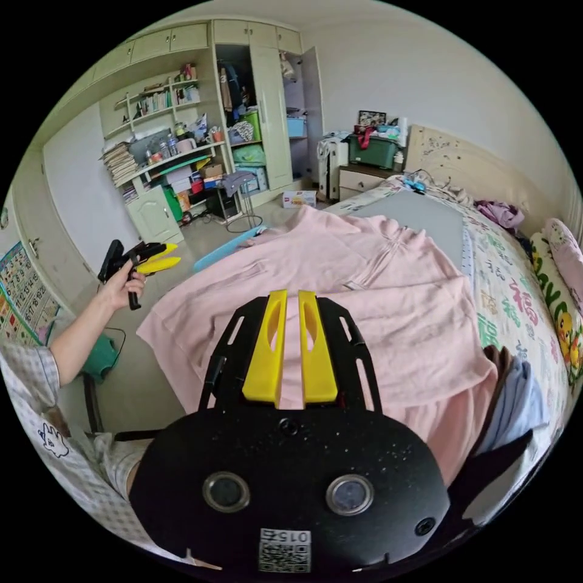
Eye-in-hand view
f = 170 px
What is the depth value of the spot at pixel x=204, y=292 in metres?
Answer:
0.39 m
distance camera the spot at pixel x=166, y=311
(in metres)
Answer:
0.37 m
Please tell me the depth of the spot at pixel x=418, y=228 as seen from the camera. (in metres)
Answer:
0.62 m
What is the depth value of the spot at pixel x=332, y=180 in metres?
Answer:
1.93 m
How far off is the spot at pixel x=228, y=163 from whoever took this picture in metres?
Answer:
1.76 m
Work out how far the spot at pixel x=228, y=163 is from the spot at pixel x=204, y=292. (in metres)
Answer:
2.29 m
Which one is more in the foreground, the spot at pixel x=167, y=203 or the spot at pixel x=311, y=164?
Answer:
the spot at pixel x=167, y=203
